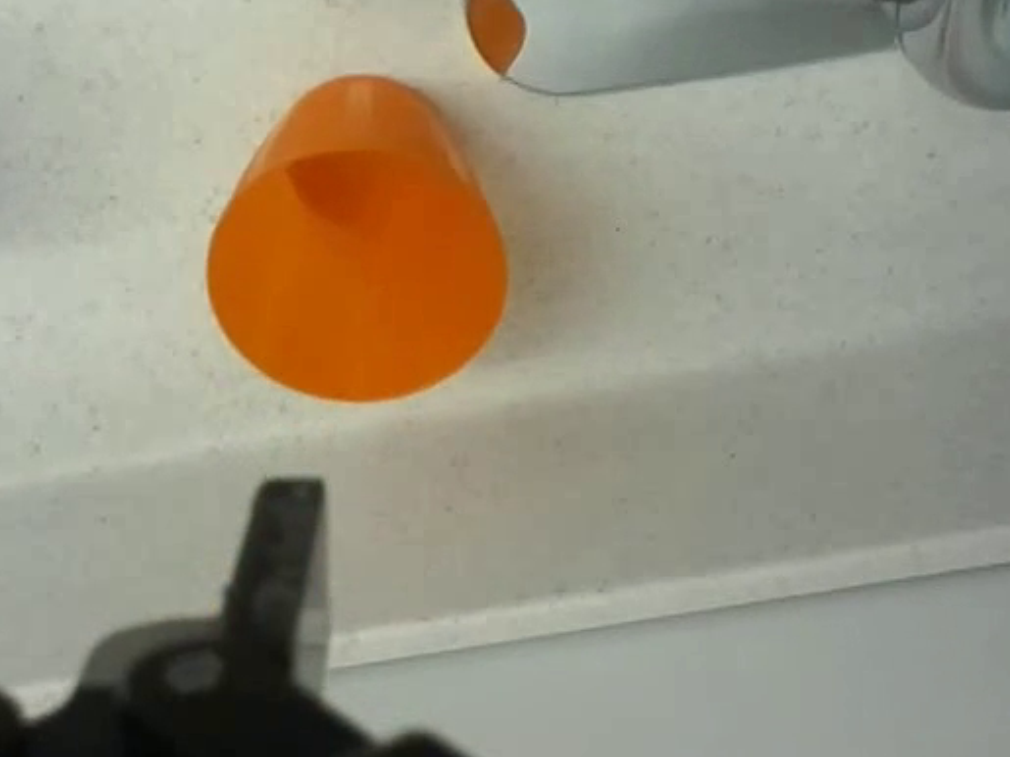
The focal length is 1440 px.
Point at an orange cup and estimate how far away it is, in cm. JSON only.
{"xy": [357, 269], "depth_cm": 42.4}
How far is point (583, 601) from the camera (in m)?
0.412
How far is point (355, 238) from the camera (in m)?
0.436
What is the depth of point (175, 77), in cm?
42.8
